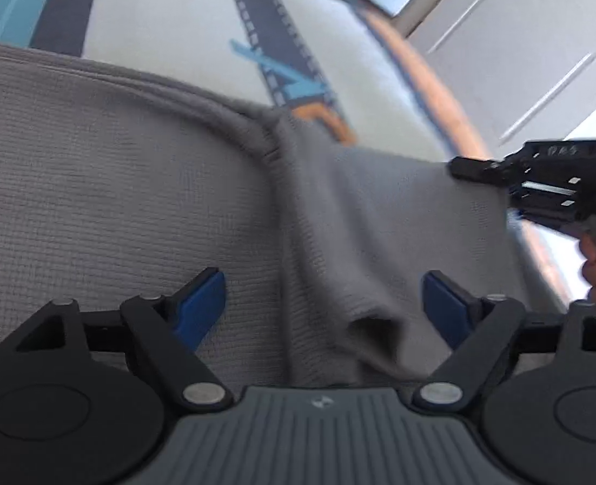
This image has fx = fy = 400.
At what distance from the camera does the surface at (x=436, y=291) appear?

123 mm.

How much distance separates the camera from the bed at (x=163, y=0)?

254 mm.

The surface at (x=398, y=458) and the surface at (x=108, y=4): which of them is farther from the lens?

The surface at (x=108, y=4).

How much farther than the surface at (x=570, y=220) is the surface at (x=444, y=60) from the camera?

1258 mm.

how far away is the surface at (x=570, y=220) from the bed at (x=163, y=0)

340 mm.

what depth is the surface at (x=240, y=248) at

169 mm.

